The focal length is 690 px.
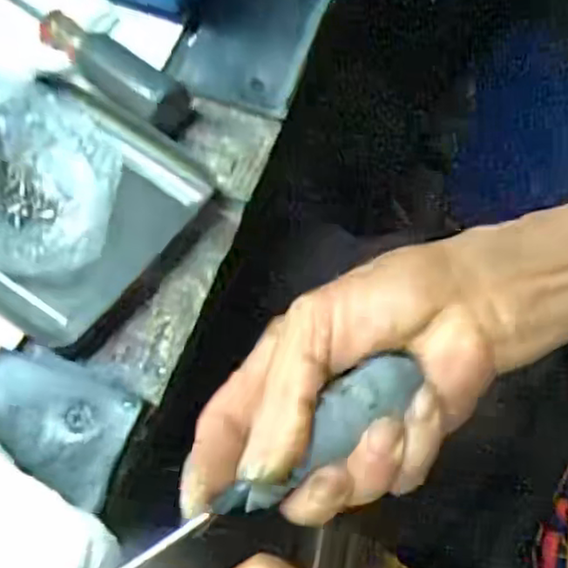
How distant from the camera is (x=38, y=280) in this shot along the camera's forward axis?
0.900ft

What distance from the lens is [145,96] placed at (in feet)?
0.997

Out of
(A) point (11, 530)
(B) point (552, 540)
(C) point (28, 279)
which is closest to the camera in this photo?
(A) point (11, 530)

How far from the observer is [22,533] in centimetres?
21.5

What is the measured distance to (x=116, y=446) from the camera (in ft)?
0.775

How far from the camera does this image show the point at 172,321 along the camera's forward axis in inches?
10.72

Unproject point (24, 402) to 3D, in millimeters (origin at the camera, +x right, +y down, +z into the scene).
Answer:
(-90, 41, 244)

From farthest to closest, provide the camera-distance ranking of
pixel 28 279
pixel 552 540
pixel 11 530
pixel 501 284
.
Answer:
pixel 552 540, pixel 28 279, pixel 501 284, pixel 11 530

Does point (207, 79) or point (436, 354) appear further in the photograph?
point (207, 79)

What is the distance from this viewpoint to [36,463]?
233 millimetres

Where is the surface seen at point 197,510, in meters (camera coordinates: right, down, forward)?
(-0.028, 0.074, 0.224)

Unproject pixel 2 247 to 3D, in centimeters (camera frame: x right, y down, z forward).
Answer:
(-10.9, -1.3, 27.7)

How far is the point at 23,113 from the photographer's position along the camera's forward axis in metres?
0.285

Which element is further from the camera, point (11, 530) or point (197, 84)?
point (197, 84)

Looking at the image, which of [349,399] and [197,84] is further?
[197,84]

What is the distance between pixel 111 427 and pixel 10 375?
0.041 meters

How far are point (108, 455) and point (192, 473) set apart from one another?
30 mm

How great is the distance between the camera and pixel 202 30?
34.2 centimetres

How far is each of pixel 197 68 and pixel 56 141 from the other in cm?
7.8

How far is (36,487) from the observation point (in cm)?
22.0

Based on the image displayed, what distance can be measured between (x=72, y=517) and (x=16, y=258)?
0.353 ft

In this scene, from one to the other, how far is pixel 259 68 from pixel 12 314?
15.6 centimetres
